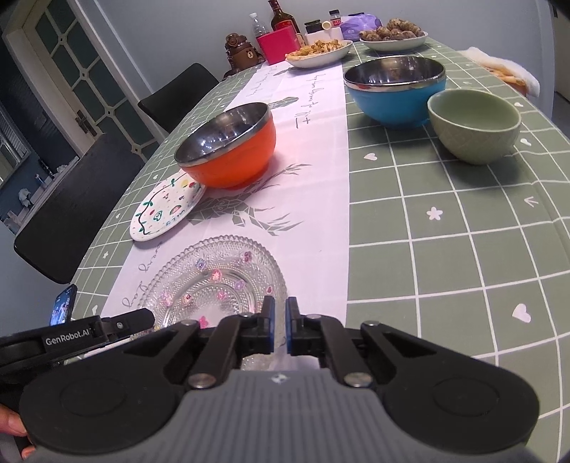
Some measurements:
Does pixel (316, 291) sit beyond the 90 mm mark from the camera? yep
Pixel (229, 329): less than 30 mm from camera? nope
Where in the image can you see a white fruit-painted plate? (166, 212)
Find an orange steel-lined bowl and give the pixel. (232, 156)
Locate the green bowl with one point. (474, 129)
